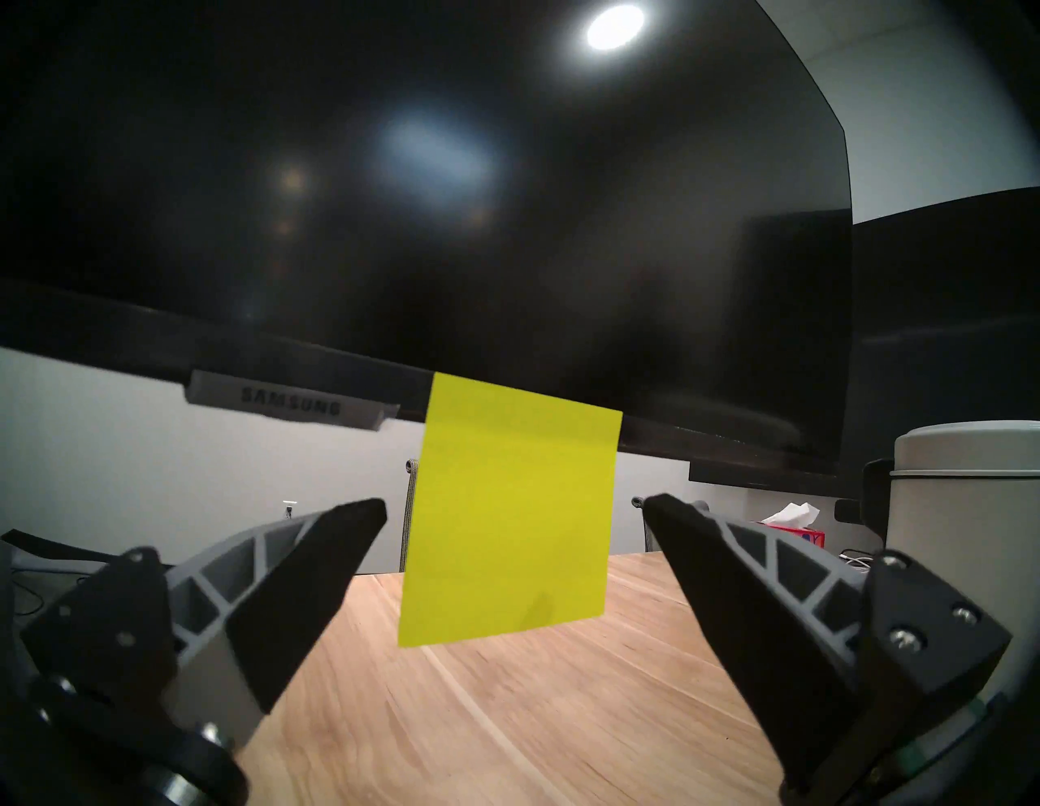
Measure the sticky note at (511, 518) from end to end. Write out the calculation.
Actual size ~ 7.5 cm
Endpoints: (499, 633), (526, 391)
Size in pixels = sqrt((526 - 499)**2 + (633 - 391)**2) = 244 px
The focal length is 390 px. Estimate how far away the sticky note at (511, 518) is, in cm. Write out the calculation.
Distance from the camera = focal length * actual size / size in pixels = 390 * 7.5 / 244 = 12.0 cm
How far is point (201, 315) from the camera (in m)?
0.077
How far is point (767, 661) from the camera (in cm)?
6.0
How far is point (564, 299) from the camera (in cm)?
13.2
